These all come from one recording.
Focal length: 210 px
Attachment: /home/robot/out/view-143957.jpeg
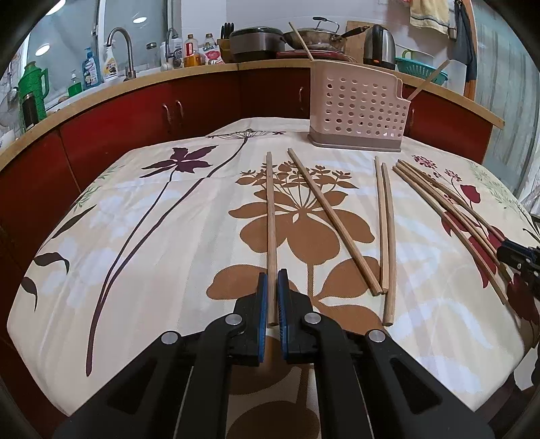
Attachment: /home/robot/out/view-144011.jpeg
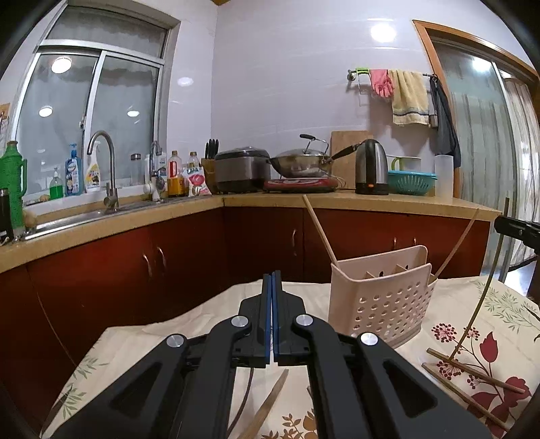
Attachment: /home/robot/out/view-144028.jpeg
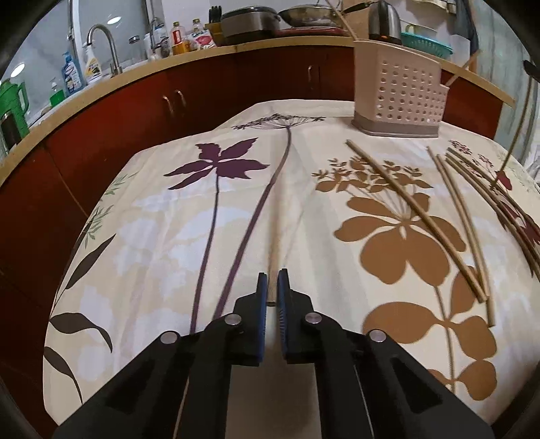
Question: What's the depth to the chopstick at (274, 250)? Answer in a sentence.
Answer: The depth is 15 centimetres.

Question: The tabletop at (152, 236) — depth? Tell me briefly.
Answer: Depth: 17 centimetres.

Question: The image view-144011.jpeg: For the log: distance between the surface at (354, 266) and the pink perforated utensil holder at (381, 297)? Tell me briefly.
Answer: Best guess: 6 centimetres.

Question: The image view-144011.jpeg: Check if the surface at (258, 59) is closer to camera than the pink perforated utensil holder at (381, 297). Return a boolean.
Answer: False

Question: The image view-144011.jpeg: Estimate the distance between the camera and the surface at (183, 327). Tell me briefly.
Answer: Somewhere near 36 centimetres.

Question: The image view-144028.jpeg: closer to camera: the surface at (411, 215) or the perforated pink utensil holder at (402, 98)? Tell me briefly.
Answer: Going with the surface at (411, 215).

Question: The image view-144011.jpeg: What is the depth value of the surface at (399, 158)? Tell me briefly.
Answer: Somewhere near 83 centimetres.

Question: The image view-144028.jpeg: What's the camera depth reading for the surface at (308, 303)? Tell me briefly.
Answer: 9 centimetres from the camera.

